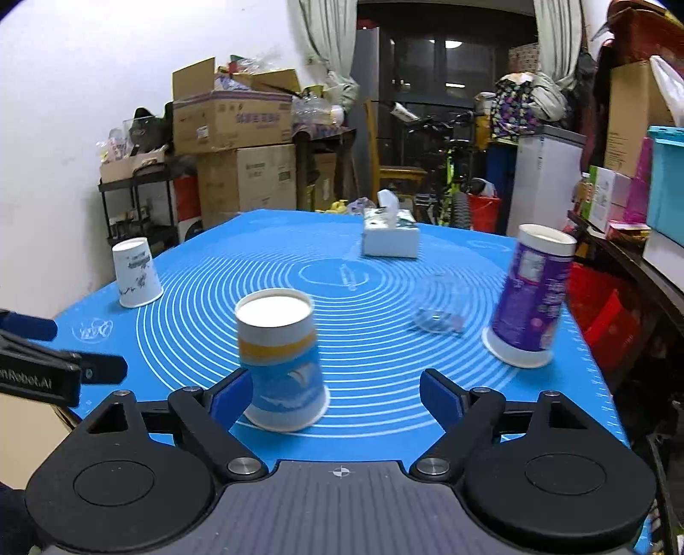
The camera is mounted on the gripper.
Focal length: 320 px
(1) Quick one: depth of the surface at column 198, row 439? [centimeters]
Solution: Close to 6.4 cm.
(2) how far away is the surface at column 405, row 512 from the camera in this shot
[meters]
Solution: Roughly 0.045 m from the viewpoint.
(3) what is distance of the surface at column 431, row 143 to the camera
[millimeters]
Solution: Approximately 1502 mm.
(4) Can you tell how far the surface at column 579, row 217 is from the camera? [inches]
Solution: It's roughly 38.1 in from the lens.
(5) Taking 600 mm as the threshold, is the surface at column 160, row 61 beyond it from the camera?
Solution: Yes
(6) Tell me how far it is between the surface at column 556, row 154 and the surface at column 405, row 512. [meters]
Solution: I'd say 1.615 m.
